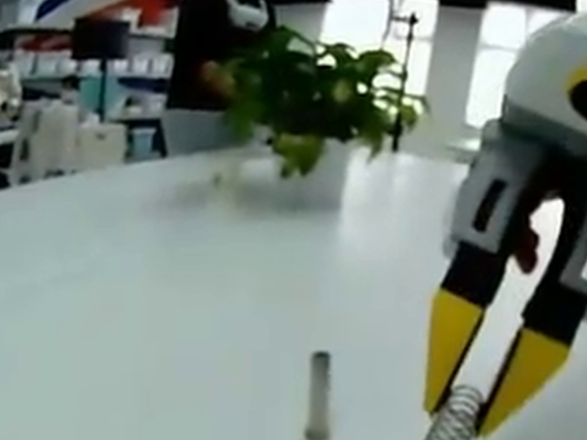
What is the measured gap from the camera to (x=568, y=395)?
0.290 m

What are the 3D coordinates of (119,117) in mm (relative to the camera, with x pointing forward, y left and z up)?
(4283, 1752, 1021)

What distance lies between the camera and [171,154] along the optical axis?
1.438 meters

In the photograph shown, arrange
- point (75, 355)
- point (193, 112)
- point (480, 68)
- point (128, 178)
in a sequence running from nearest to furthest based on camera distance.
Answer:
point (75, 355) → point (128, 178) → point (193, 112) → point (480, 68)

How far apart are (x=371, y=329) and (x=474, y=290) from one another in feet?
0.798

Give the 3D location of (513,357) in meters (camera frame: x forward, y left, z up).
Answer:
(0.153, -0.081, -0.051)

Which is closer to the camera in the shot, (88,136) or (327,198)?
(327,198)

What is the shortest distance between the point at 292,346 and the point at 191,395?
0.101m

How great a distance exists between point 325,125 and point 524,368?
0.684 m

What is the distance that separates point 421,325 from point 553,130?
27.7cm

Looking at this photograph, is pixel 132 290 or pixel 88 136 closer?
pixel 132 290

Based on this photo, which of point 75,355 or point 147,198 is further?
point 147,198

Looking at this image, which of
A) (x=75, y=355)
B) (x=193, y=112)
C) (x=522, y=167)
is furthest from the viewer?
(x=193, y=112)

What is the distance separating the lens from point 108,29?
11.313ft

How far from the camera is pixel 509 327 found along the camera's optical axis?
406mm

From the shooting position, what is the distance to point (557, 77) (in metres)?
0.146

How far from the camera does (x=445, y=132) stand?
15.648 ft

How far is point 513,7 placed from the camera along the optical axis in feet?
14.103

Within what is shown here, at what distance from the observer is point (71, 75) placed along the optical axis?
12.339 feet

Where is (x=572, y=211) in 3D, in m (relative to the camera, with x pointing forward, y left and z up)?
(0.172, -0.117, 0.007)

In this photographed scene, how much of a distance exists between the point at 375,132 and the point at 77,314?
1.974 ft

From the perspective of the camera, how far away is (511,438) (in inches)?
9.76

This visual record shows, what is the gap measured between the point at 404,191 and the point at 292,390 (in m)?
0.840
